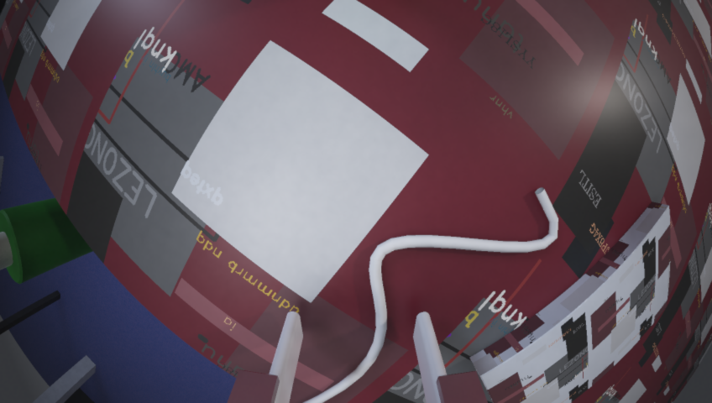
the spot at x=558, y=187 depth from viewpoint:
5.5 in
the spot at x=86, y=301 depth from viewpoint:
42.3 in
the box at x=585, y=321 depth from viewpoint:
5.3 in
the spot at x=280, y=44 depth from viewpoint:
5.0 in
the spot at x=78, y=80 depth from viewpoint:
4.9 in
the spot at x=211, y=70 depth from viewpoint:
5.1 in
